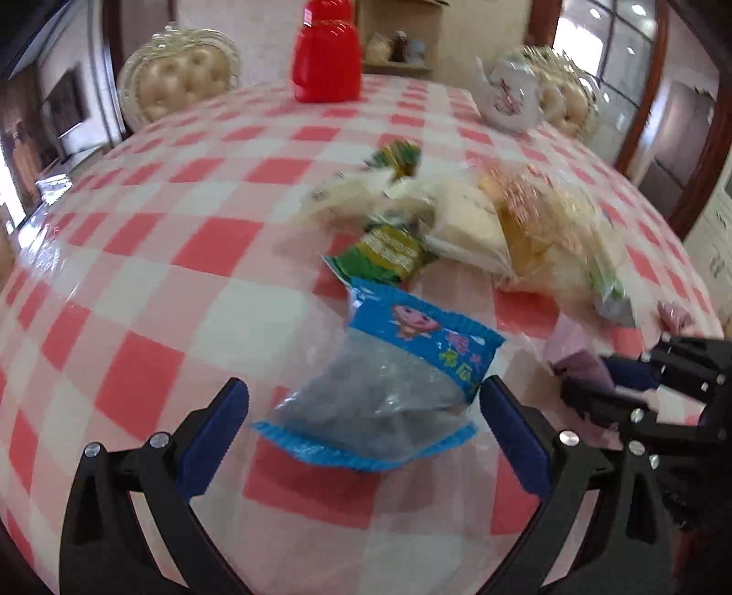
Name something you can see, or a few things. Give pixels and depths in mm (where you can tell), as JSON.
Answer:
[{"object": "pink packet", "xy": [576, 352], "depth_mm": 108}, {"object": "blue-and-clear snack bag", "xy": [389, 375]}]

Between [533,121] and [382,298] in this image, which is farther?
[533,121]

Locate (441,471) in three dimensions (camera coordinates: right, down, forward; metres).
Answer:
(0.034, 0.075, 0.105)

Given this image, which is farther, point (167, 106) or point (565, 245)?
point (167, 106)

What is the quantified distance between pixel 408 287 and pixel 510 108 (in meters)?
0.450

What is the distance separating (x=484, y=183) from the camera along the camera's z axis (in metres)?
0.175

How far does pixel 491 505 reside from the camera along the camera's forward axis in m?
0.094

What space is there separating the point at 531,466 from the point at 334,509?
0.257 feet

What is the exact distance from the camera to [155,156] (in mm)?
298

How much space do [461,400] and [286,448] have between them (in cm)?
6.5

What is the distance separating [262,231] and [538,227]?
185 mm

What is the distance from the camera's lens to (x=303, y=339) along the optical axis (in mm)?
141

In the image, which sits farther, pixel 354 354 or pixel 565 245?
pixel 565 245

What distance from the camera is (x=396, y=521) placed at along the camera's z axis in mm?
91

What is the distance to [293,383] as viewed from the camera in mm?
127

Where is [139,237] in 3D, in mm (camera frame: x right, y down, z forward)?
(-198, -56, 184)

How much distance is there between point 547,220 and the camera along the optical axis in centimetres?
14.6

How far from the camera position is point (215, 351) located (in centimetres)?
13.2
